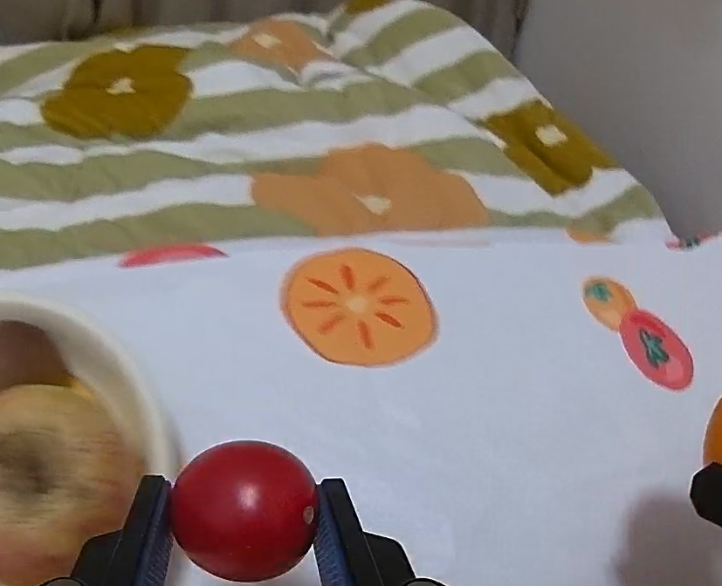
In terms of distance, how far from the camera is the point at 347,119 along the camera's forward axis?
747 mm

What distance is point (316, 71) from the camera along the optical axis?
2.994 feet

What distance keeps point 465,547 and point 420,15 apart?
39.65 inches

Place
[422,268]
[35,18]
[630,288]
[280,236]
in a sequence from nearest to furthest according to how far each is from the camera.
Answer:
[422,268], [630,288], [280,236], [35,18]

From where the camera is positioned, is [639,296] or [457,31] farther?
[457,31]

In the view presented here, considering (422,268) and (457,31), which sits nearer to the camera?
(422,268)

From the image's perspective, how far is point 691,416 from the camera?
276 mm

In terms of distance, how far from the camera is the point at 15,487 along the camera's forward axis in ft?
0.414

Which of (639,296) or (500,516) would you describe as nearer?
(500,516)

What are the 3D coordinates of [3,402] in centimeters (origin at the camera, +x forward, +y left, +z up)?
(14.2, 11.4, -3.4)

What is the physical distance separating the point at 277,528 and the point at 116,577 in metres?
0.035

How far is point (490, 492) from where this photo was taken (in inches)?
8.83

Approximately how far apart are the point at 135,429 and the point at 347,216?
462 millimetres

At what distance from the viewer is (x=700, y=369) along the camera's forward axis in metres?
0.305

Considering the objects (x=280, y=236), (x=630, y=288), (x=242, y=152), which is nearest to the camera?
(x=630, y=288)

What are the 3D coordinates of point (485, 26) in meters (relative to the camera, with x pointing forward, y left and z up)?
(1.290, -0.362, 0.707)

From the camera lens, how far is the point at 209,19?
111.9 centimetres

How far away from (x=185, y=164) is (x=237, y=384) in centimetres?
50.6

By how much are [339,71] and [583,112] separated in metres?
0.607

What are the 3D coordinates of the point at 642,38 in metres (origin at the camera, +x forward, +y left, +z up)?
(0.902, -0.600, 0.522)

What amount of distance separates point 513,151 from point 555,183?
0.086 meters

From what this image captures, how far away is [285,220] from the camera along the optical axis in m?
0.603

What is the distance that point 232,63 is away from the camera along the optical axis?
76.5 centimetres
